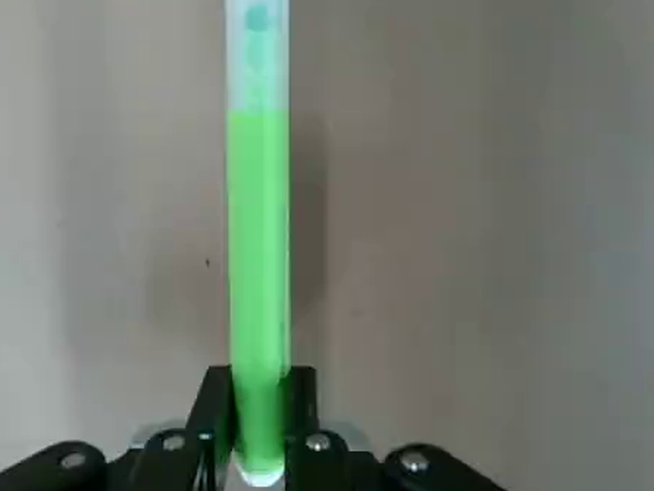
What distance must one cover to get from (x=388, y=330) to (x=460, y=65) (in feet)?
0.339

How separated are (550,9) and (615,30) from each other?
26 mm

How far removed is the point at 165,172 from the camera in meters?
0.207

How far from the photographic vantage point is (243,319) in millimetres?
141

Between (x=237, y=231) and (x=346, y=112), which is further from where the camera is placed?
(x=346, y=112)

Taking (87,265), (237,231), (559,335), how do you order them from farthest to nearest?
(559,335) → (87,265) → (237,231)

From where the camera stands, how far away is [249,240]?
0.454 ft

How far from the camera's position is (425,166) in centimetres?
21.5

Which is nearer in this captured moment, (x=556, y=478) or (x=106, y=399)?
(x=106, y=399)

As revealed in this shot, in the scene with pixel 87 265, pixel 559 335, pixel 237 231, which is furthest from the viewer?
pixel 559 335

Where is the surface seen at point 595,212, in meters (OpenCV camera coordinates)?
(0.103, -0.013, 0.224)

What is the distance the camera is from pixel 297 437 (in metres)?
0.116

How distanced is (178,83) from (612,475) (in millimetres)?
231

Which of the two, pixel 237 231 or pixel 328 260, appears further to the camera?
pixel 328 260

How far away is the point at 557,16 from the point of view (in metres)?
0.211

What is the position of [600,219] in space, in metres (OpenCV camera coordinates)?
(0.105, -0.010, 0.225)

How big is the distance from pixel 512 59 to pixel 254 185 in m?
0.127

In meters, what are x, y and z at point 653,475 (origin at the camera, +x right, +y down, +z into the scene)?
(0.132, 0.093, 0.243)

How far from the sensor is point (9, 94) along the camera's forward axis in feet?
0.647

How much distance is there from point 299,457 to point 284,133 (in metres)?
0.074

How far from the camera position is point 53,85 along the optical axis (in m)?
0.198

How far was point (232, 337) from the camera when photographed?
0.476 feet

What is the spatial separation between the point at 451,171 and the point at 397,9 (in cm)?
6.3
